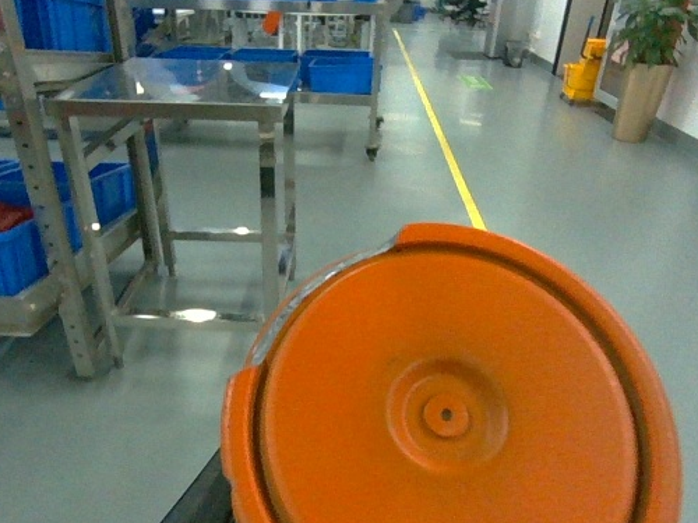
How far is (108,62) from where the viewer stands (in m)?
1.739

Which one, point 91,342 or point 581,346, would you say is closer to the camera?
point 581,346

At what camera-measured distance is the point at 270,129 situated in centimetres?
127.6

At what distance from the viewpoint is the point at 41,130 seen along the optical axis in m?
1.249

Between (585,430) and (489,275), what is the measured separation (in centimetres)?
2.2

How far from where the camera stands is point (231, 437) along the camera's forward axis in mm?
69

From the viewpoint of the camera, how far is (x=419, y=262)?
68 mm

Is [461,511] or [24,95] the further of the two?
[24,95]

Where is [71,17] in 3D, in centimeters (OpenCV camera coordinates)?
(-76.9, -67.9, 156.3)

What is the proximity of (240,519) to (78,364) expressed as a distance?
5.458ft

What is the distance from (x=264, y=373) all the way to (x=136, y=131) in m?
1.802

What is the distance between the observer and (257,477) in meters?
0.065

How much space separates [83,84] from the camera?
1.400 meters

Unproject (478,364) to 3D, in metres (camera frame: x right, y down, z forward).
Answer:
(0.016, 0.013, 0.069)

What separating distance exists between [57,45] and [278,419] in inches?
68.38

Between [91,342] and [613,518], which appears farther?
[91,342]

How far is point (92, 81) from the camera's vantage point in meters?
1.442
